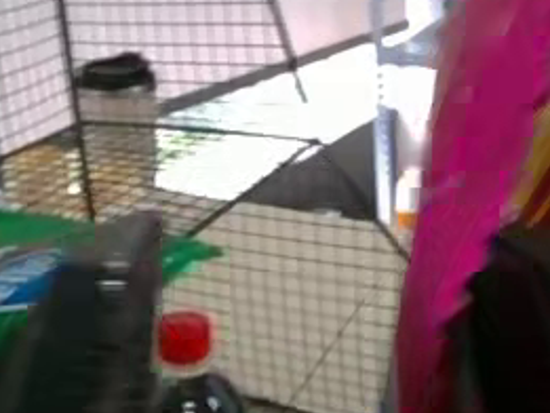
what depth is pixel (487, 184) at
1. 26.0 inches 2. 12.8 inches 3. 3.1 inches 4. 6.3 inches
Answer: 3
what's the gap in depth from pixel (454, 274) to pixel (129, 104)
1. 52.7 inches 2. 29.8 inches
Answer: 2
Estimate the camera's range to pixel (532, 3).
1. 5.0 inches 2. 12.8 inches 3. 8.0 inches 4. 3.1 inches
Answer: 4
